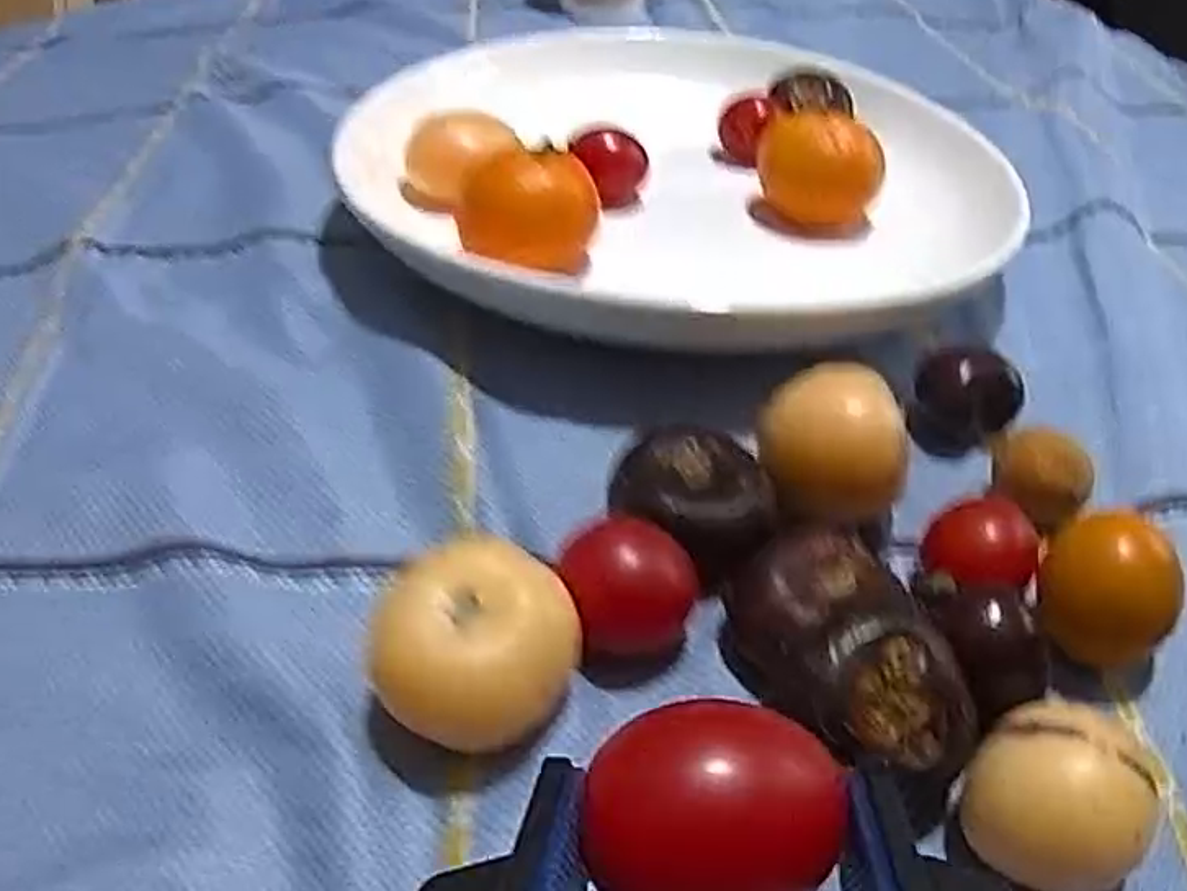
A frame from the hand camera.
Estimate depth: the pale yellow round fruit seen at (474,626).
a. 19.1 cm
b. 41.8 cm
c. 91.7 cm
a
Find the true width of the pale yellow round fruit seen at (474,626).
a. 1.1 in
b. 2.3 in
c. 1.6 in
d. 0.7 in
c
